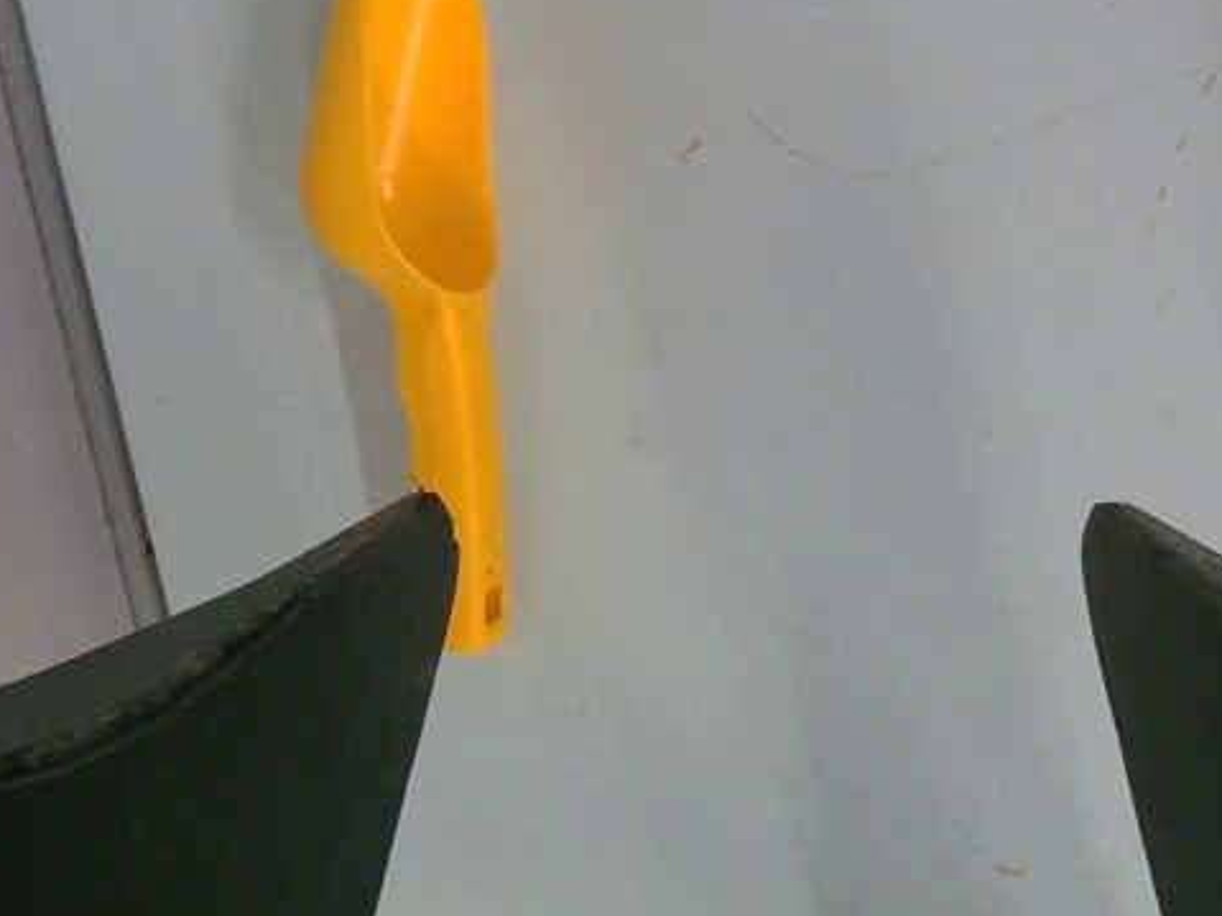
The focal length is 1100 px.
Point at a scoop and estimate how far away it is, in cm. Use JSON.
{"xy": [396, 154], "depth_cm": 30.5}
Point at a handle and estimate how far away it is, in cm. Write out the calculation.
Position in the image: (447, 389)
Endpoints: (439, 293), (472, 652)
Size in pixels = √((472 − 439)² + (652 − 293)²) = 361 px
Physical size ≈ 11.2 cm
Depth = focal length × physical size / size in pixels = 1100 × 11.2 / 361 = 34.1 cm
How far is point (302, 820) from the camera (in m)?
0.10
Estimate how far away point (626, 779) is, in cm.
35.7
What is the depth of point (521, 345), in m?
0.35
